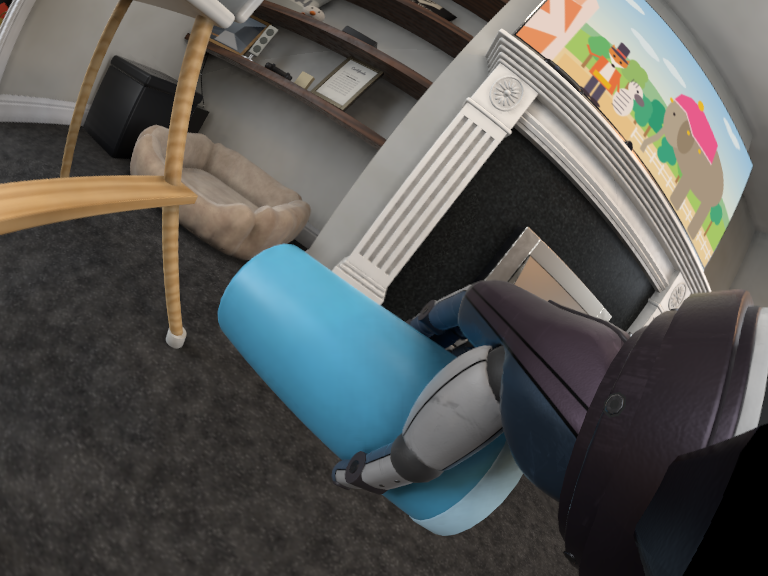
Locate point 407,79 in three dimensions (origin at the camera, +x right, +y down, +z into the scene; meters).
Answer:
(0.099, -0.878, 1.074)

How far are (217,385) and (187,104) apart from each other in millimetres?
491

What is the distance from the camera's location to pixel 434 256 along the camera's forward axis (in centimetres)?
103.3

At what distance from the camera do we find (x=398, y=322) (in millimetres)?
137

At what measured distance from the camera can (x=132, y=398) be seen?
355mm

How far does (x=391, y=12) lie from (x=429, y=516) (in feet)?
5.598

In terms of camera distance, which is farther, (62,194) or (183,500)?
(183,500)

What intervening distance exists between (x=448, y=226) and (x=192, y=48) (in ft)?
2.917

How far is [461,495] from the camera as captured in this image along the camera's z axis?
0.095m

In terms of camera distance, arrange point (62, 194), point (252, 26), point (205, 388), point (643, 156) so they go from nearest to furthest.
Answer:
point (62, 194), point (205, 388), point (643, 156), point (252, 26)

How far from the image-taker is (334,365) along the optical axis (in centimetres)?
11.3

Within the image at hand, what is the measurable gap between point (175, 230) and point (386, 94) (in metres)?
1.260

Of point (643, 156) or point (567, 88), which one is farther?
point (643, 156)

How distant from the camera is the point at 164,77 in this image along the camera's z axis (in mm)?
863

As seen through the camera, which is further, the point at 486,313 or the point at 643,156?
the point at 643,156

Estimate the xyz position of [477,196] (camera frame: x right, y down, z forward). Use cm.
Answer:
(31.5, -30.9, 96.4)

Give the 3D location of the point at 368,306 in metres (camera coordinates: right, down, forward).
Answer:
(-0.007, 0.008, 0.135)

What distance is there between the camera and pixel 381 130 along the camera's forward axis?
4.331ft

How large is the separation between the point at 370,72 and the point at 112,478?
1523mm

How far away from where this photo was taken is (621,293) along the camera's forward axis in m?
1.007

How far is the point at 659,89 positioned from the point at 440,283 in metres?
1.353

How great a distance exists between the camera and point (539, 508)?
0.780 m

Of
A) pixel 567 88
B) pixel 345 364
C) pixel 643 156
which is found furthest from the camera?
pixel 643 156
